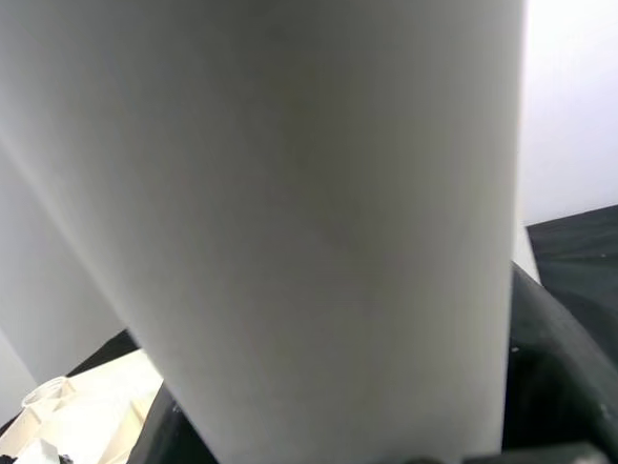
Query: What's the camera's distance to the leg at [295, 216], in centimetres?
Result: Depth: 4.8 centimetres.
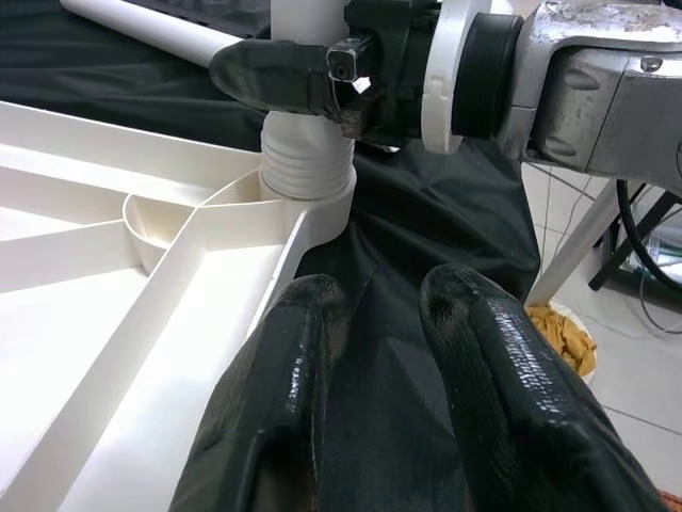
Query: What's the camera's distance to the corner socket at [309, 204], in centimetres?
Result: Depth: 20.8 centimetres.
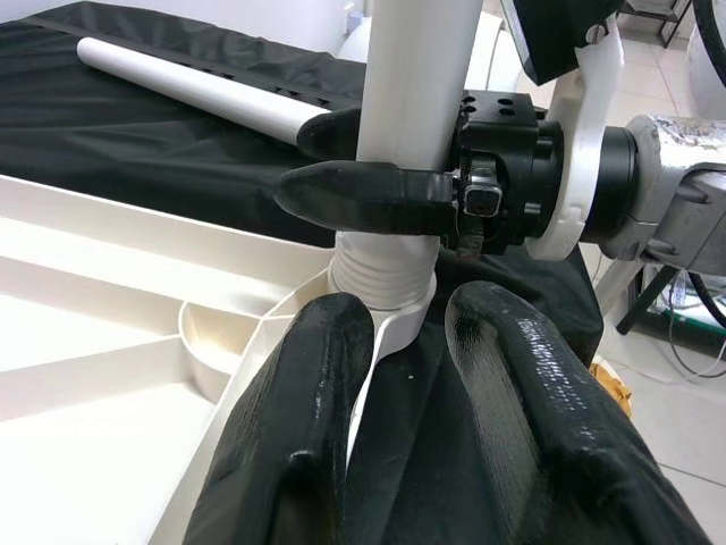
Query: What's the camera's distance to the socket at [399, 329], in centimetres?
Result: Depth: 20.7 centimetres.
